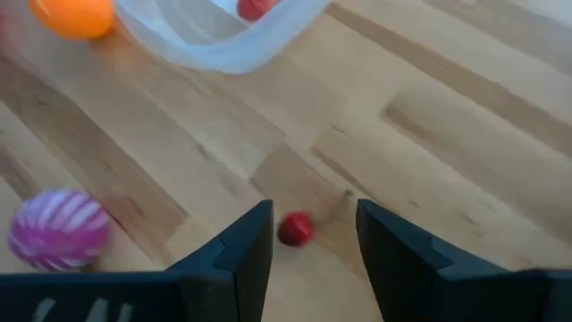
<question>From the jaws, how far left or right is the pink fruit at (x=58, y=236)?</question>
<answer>6.2 inches left</answer>
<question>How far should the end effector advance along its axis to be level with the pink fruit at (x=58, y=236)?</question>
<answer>approx. 2.2 inches</answer>
